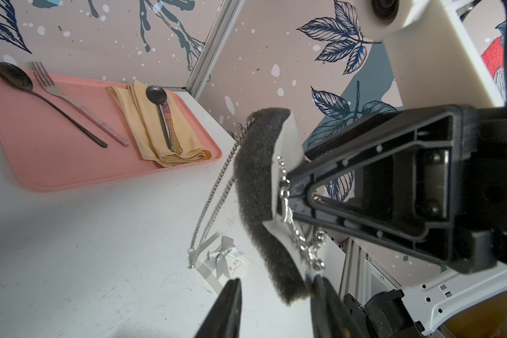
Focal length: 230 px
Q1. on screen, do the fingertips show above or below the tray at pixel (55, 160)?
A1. In the picture, the fingertips are below the tray at pixel (55, 160).

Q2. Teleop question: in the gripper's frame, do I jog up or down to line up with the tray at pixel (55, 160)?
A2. Move down.

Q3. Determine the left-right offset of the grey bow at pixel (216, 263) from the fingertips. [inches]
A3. That's 3.9 in left.

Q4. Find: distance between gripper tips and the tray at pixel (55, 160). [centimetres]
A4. Estimated at 43.3 cm.

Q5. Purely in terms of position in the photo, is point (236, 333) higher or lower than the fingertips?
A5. In the photo, point (236, 333) appears lower than the fingertips.

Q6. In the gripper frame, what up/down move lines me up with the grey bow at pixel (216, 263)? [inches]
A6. Move 8.9 in down.

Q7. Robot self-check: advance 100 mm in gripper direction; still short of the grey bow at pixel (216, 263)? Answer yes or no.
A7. Yes.

